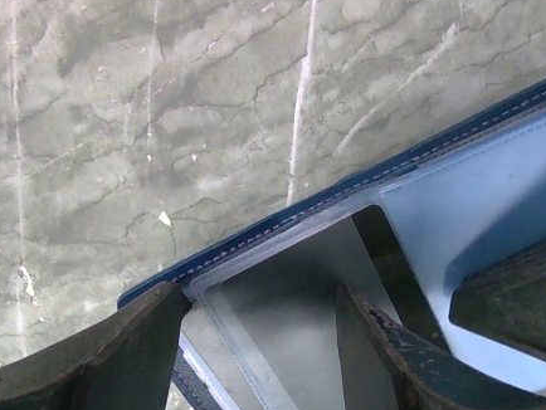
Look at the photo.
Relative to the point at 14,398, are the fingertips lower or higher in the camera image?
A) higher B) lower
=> A
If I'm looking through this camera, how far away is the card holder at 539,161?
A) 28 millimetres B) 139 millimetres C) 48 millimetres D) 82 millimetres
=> B
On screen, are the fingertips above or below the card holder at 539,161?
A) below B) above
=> A
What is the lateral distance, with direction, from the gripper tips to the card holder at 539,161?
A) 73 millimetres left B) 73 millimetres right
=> B
